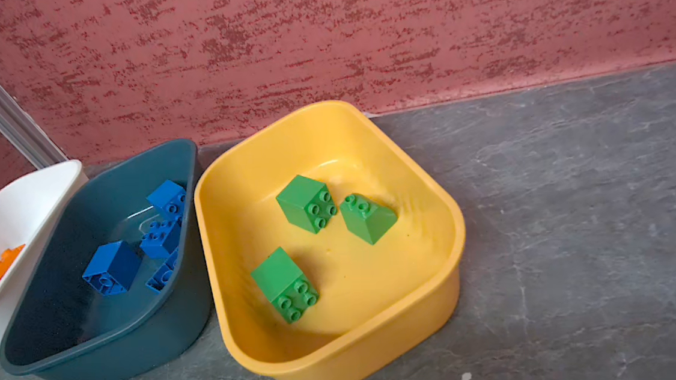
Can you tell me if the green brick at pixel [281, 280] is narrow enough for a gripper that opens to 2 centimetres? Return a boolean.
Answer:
False
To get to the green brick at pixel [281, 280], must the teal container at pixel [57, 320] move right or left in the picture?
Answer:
Right
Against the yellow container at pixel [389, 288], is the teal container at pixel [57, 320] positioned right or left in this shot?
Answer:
Left
